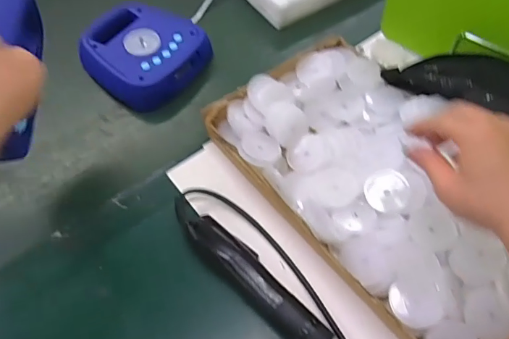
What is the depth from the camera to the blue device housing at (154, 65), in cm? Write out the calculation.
Opposite edges: (106, 12), (185, 91)
Actual size across the view: about 16.8 cm
Size in the image = sqrt((185 - 106)^2 + (91 - 12)^2) = 112 px
Focal length: about 430 px
Depth = focal length * actual size / size in the image = 430 * 16.8 / 112 = 64.5 cm
